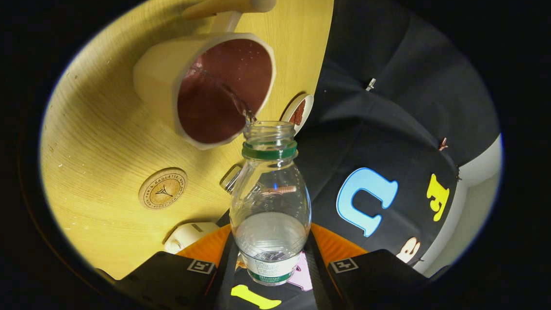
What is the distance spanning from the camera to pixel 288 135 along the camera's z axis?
9.0 centimetres

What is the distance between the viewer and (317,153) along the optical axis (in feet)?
2.390

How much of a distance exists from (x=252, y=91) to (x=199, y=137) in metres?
0.061

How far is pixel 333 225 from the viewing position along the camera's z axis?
0.591 metres

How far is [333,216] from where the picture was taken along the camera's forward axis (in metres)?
0.606

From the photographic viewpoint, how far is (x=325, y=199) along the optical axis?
25.10 inches

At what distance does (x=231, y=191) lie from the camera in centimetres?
34.8

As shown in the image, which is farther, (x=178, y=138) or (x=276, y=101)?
(x=276, y=101)

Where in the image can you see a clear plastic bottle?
(270, 205)

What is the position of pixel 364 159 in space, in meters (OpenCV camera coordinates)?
(0.448, 0.026, 0.713)

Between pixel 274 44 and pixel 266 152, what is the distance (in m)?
0.254

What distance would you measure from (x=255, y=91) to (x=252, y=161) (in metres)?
0.065

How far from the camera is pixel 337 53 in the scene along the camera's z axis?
2.555 ft

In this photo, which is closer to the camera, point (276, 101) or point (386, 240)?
point (276, 101)

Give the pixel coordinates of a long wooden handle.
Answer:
(231,3)

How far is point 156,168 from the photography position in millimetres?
174

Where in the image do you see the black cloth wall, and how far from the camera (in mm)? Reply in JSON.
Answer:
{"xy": [395, 122], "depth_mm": 833}

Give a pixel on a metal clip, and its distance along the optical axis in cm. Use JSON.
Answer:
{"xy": [231, 178], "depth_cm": 36.1}

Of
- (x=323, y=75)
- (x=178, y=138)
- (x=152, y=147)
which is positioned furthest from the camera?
(x=323, y=75)

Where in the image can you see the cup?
(210,86)

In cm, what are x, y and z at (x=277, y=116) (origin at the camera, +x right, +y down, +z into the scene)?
(0.5, -12.8, 45.0)

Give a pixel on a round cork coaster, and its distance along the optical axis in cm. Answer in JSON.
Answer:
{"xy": [163, 188], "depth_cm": 19.6}

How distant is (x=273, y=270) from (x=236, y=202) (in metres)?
0.080
